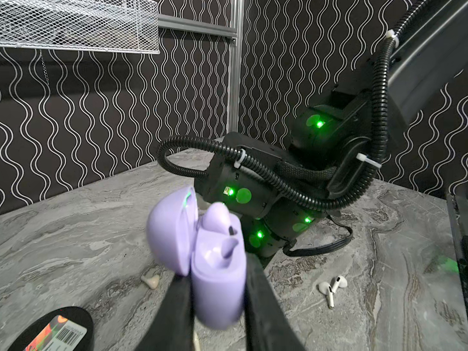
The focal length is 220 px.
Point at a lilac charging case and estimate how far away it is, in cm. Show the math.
Pixel: (195, 245)
Opposite edges: (179, 274), (241, 230)
Size in the image = √((241 − 179)² + (274 − 230)²) = 76 px
Real size ≈ 2.7 cm
Distance = focal length × real size / size in the image = 220 × 2.7 / 76 = 7.8 cm
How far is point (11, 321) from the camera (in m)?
0.27
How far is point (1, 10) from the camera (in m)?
0.34
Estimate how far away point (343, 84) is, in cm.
23.7
